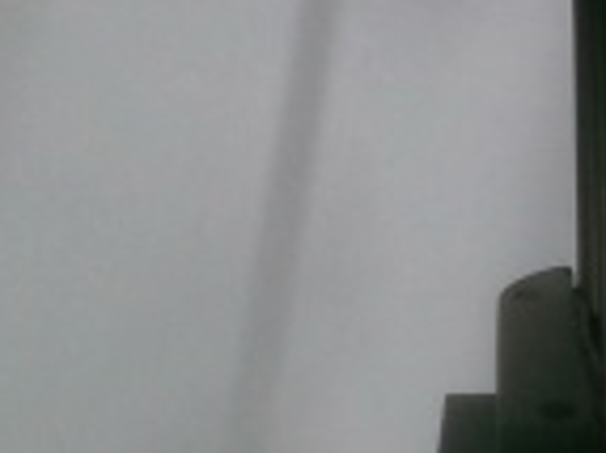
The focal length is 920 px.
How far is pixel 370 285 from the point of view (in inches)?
6.52

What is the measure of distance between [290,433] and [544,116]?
7.5cm

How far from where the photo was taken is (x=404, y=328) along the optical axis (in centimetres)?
16.3

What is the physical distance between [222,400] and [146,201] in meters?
0.038

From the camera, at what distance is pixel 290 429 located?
16.0 centimetres

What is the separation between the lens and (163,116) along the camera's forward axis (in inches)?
7.01

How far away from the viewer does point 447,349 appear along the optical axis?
16.1cm

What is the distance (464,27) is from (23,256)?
0.090 metres

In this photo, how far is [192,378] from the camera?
164mm

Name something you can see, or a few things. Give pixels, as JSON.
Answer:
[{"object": "silver ferrule", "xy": [595, 52]}]

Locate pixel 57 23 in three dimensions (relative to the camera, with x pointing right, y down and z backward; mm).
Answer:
(-43, -37, -185)

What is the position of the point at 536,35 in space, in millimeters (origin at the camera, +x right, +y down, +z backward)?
(45, -37, -177)

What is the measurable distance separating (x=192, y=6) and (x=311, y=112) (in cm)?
3.0

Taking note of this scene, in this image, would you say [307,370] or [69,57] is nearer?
[307,370]

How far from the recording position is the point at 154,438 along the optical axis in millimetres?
162

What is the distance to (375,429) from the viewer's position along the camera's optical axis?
15.8 centimetres
